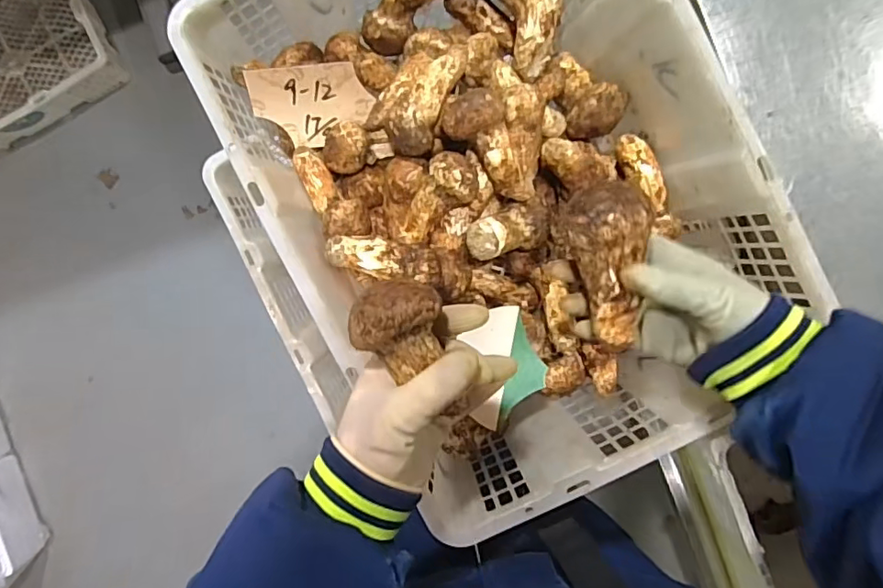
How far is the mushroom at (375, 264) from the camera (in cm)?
47.4
